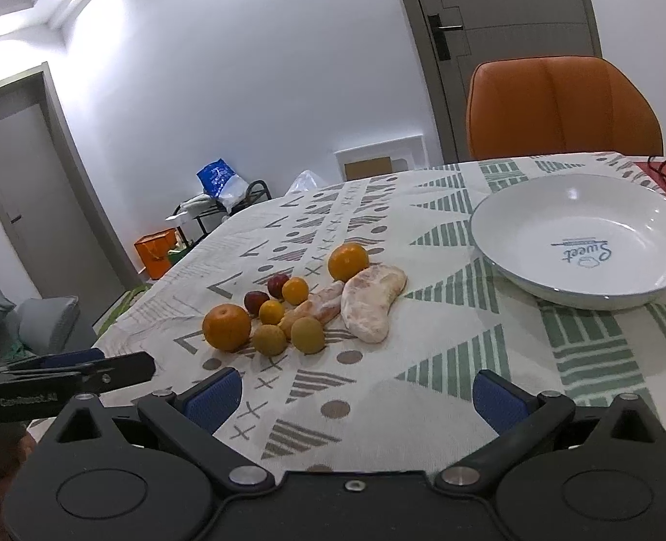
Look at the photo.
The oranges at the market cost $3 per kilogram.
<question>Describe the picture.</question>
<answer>A gripper faces a table with a patterned cloth, holding a cluster of fruit and a white bowl, with an orange-brown chair and grey doors behind.</answer>
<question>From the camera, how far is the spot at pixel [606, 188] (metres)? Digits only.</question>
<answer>0.274</answer>
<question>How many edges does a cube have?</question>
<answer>12 edges</answer>
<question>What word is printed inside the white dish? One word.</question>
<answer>Sweet</answer>
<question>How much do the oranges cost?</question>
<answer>$3 per kilogram</answer>
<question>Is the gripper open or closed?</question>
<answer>It's open</answer>
